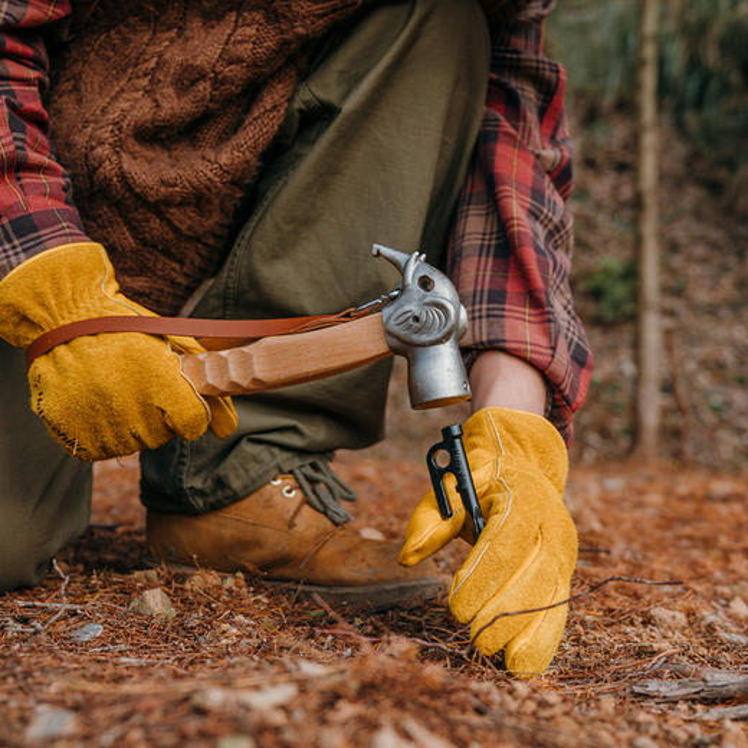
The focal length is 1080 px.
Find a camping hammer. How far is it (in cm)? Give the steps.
Position in the image: (357, 343)
Edge pixels: (187, 377), (466, 322)
Apparent size = sqrt((466 - 187)^2 + (377 - 322)^2) = 284 px
True size: about 21.9 cm
Distance from the camera = focal length * true size / apparent size = 1080 * 21.9 / 284 = 83.3 cm
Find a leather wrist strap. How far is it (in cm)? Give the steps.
Position in the image: (187, 328)
Edge pixels: (26, 348), (368, 311)
Apparent size = sqrt((368 - 26)^2 + (348 - 311)^2) = 344 px
True size: about 26.9 cm
Distance from the camera = focal length * true size / apparent size = 1080 * 26.9 / 344 = 84.5 cm
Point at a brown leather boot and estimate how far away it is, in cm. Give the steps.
Position in the image: (294, 550)
Edge pixels: (147, 515), (443, 584)
Apparent size = sqrt((443 - 147)^2 + (584 - 515)^2) = 304 px
True size: about 27.9 cm
Distance from the camera = focal length * true size / apparent size = 1080 * 27.9 / 304 = 99.1 cm
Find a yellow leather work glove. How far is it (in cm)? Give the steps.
Position in the image: (507, 538)
Edge pixels: (504, 409), (512, 671)
Apparent size = sqrt((512 - 504)^2 + (671 - 409)^2) = 262 px
True size: about 20.0 cm
Distance from the camera = focal length * true size / apparent size = 1080 * 20.0 / 262 = 82.4 cm
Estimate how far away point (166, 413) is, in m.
0.834
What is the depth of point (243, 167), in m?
1.020
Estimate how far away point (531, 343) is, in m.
0.951
